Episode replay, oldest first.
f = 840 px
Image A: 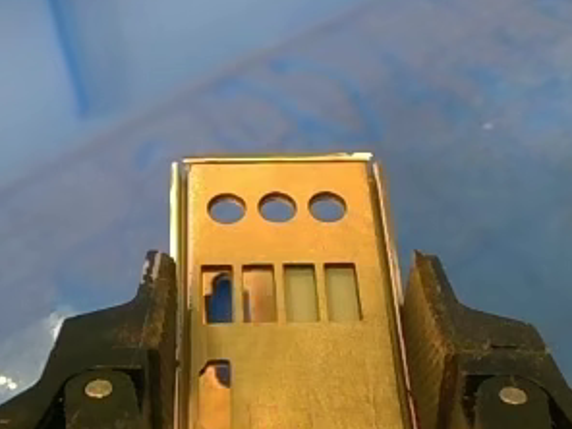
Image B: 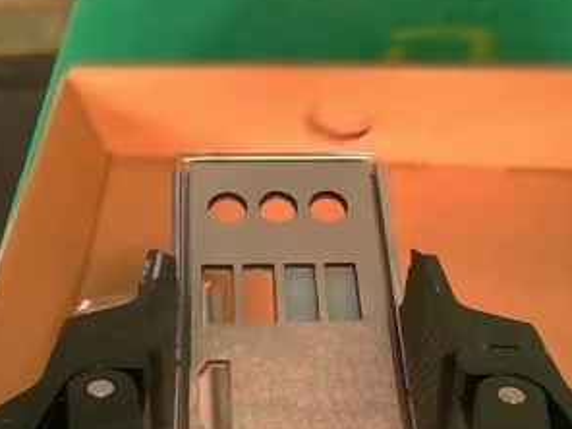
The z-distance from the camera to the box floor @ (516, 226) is 28 cm.
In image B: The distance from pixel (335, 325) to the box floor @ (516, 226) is 14 cm.
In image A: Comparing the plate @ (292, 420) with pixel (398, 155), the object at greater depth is pixel (398, 155).
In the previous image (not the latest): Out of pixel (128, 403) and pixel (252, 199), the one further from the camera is pixel (252, 199).
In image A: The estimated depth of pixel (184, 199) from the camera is 17 cm.
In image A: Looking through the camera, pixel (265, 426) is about 14 cm away.
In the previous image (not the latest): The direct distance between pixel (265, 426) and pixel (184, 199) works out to 5 cm.
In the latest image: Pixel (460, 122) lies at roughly 29 cm from the camera.
